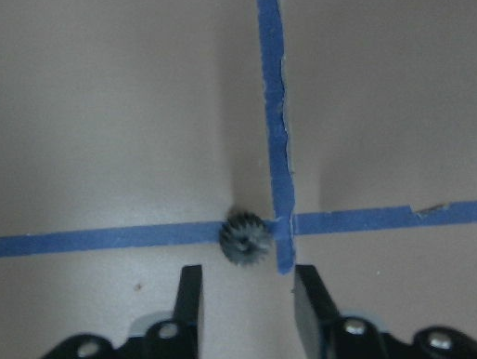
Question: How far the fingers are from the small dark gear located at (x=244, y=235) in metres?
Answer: 0.035

